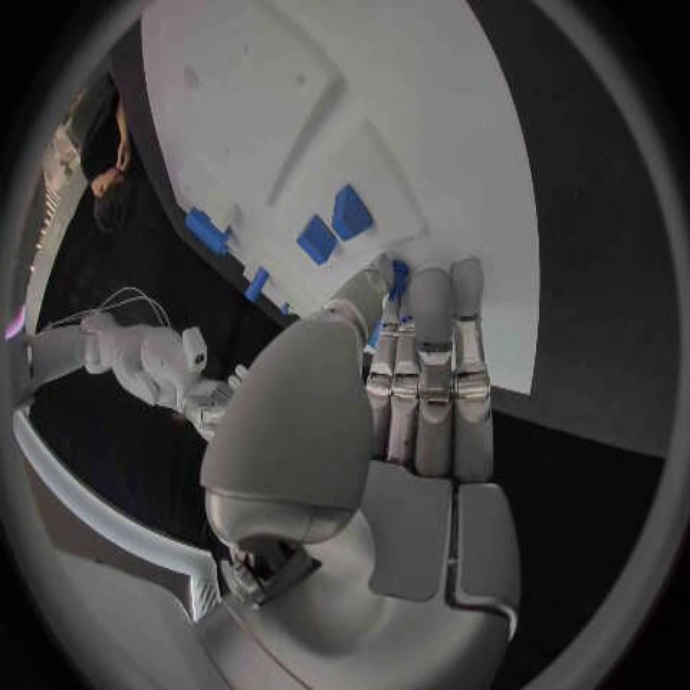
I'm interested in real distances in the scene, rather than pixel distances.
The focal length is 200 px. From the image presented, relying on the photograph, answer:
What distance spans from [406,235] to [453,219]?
0.03 meters

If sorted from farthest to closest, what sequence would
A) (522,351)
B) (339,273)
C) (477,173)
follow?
1. (339,273)
2. (522,351)
3. (477,173)

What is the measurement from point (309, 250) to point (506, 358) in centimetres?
16.3

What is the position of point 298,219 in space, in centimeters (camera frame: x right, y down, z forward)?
(-3.5, -7.3, 12.7)

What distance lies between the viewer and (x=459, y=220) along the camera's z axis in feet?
0.25

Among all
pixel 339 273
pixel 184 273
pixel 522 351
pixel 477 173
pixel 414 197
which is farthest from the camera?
pixel 184 273

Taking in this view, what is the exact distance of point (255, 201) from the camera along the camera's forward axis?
0.14 meters

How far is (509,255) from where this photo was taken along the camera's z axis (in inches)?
2.78

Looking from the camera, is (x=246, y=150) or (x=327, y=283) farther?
(x=327, y=283)

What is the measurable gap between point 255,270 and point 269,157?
0.21 m

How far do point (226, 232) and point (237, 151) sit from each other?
0.14 meters

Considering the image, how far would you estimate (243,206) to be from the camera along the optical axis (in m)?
0.15

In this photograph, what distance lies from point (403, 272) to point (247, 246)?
0.696 feet

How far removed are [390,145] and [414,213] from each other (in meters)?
0.03

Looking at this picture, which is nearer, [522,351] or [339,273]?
[522,351]

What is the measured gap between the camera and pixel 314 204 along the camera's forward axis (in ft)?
0.35

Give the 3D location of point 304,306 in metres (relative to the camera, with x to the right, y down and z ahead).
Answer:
(-0.068, -0.049, 0.298)

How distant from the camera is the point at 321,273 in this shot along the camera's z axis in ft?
0.61

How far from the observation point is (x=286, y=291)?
10.49 inches

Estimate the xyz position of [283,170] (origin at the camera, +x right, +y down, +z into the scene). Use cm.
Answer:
(-3.8, -8.4, 9.5)

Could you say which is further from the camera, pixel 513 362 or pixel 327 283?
pixel 327 283

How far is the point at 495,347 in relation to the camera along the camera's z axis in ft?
0.42

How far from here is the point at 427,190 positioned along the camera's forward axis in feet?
0.24
